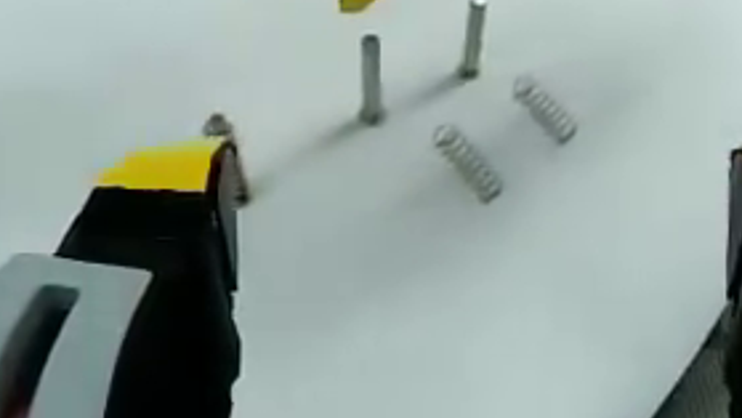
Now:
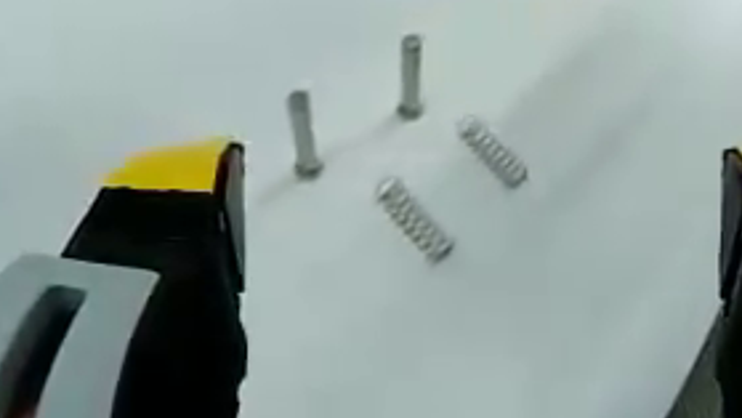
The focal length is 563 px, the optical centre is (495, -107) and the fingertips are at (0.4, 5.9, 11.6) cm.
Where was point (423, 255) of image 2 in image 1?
[478, 199]
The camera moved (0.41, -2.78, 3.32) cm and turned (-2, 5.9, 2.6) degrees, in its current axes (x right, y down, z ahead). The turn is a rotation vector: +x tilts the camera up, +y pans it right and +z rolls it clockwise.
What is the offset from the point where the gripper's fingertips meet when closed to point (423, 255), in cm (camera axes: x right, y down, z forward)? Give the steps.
Same point in image 1: (478, 199)
Lens distortion: too large to triangulate
Estimated depth ≈ 23.3 cm
Right of the camera ≈ -3.5 cm
Down from the camera ≈ 17.7 cm
From the fingertips = (right, down, depth) - fingertips = (-3.5, 17.7, 23.3) - (0.4, 5.9, 11.6) = (-3.9, 11.8, 11.7) cm
Between the fingers? no
